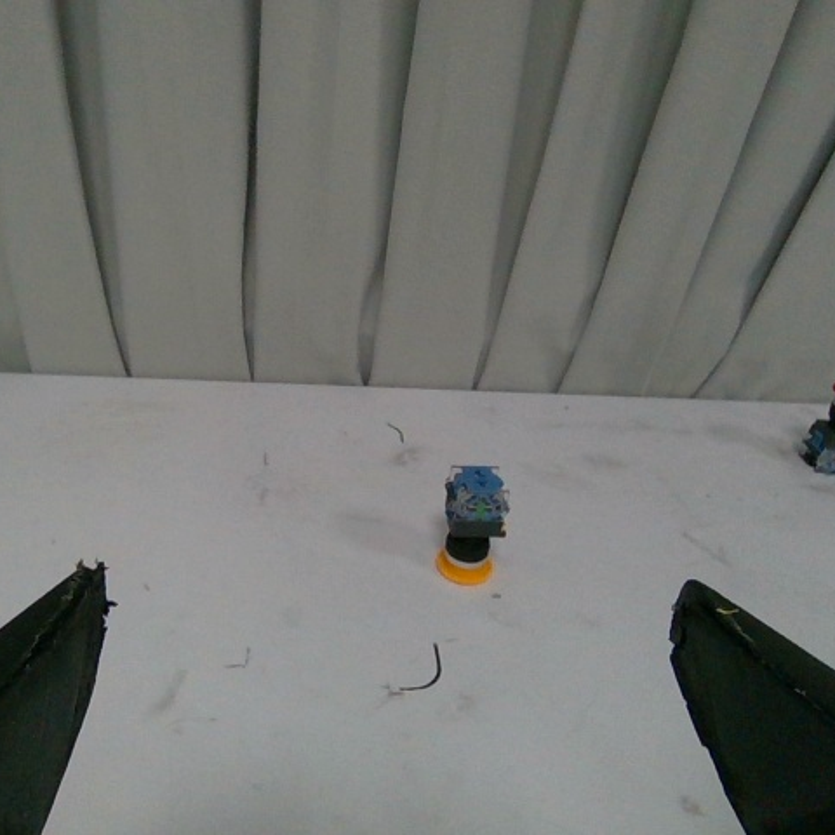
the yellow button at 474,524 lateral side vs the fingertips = right
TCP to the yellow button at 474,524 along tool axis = 10.7 inches
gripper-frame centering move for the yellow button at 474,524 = 3.5 inches to the right, then 8.0 inches down
